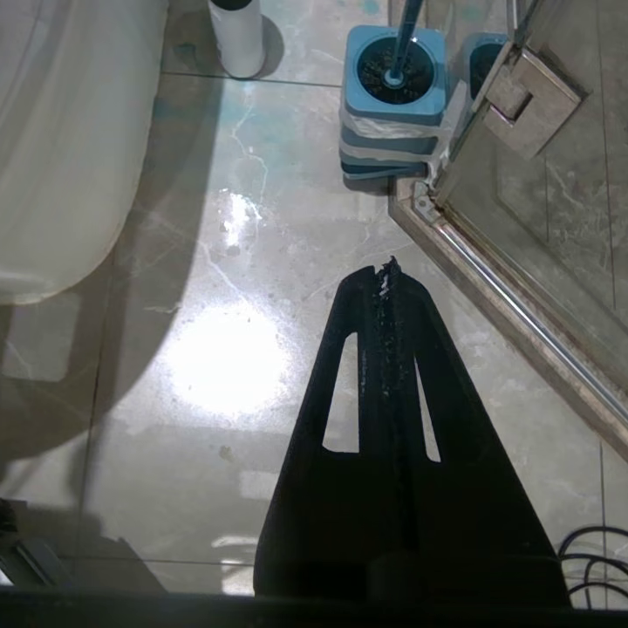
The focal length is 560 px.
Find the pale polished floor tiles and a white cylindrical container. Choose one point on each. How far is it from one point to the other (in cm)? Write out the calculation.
Pale polished floor tiles: at (218, 366), depth ~ 65.0 cm
White cylindrical container: at (235, 36), depth ~ 66.7 cm
Offset across the image ~ 39.4 cm
Depth offset = 66.7 - 65.0 = 1.7 cm
Distance = sqrt(offset across the image**2 + depth offset**2) = sqrt(39.4**2 + 1.7**2) = 39.4 cm
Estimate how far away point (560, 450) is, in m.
0.637
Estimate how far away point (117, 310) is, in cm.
66.1
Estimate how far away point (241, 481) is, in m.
0.624
